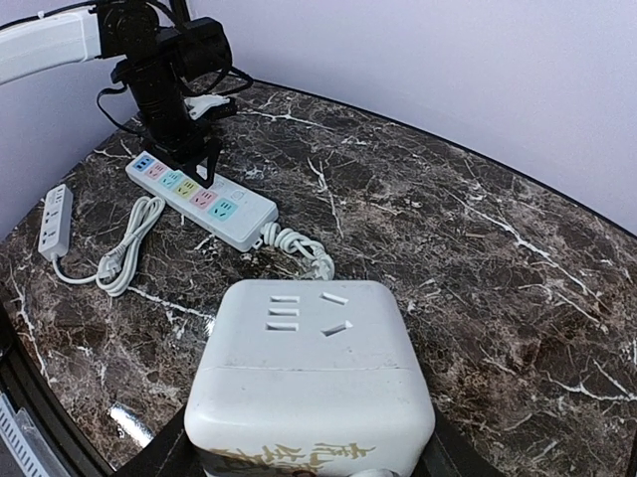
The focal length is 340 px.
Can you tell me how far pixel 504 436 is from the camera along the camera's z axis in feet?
0.97

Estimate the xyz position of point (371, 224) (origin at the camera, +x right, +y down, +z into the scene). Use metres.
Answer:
(0.088, -0.021, 0.474)

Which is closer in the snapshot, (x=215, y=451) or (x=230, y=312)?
(x=215, y=451)

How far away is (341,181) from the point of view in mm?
524

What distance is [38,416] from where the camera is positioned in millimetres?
322

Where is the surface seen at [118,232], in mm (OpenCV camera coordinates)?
(-310, -12, 497)

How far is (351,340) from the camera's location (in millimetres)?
85

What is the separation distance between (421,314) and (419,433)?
0.35 meters

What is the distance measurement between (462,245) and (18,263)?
29.83 inches

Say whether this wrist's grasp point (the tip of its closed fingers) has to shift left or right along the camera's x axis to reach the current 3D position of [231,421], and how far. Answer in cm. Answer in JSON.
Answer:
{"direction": "left", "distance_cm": 1.6}

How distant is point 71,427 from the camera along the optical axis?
1.050 ft

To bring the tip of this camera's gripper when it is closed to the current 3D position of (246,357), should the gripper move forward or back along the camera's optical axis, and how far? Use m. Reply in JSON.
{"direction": "back", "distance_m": 0.017}

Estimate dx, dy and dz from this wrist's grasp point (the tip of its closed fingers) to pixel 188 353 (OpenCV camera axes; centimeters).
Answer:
(-14.7, 8.7, 28.8)

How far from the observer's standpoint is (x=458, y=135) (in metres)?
0.57

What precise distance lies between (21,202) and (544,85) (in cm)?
101.7

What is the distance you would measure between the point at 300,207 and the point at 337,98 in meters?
0.32

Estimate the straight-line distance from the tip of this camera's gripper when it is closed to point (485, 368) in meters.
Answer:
0.34

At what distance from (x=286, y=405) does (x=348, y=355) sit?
0.071 ft

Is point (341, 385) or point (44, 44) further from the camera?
point (44, 44)

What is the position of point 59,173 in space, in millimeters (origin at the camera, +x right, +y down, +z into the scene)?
(-564, -149, 618)

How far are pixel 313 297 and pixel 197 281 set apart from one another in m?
0.37

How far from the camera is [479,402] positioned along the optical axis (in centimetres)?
32.4

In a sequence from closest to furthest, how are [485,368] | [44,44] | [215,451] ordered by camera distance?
[215,451] → [44,44] → [485,368]

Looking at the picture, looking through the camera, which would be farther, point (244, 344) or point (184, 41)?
point (184, 41)

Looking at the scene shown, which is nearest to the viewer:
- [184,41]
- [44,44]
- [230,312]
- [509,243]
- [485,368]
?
[230,312]

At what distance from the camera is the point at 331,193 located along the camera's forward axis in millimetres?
510

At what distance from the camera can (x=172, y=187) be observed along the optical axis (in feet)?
1.65
